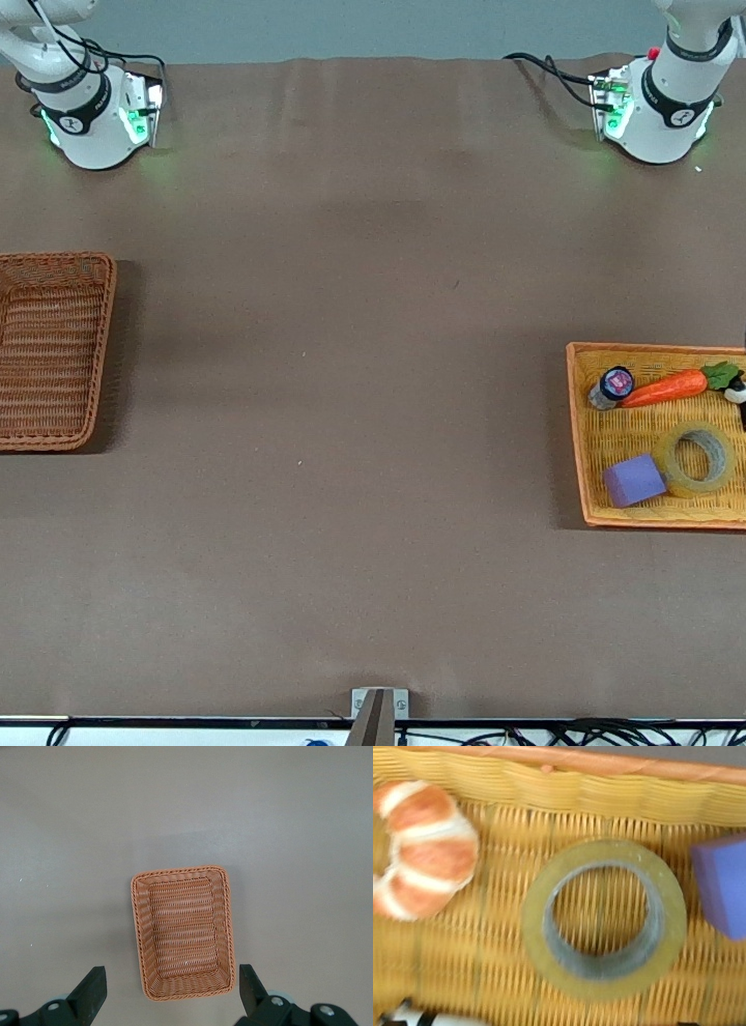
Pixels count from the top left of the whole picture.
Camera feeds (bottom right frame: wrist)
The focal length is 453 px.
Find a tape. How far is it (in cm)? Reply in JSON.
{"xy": [540, 933], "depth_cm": 31.2}
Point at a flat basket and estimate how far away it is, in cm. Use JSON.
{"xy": [601, 764], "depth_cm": 28.1}
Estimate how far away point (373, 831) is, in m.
0.34
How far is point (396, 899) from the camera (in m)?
0.31
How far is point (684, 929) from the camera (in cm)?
30.8
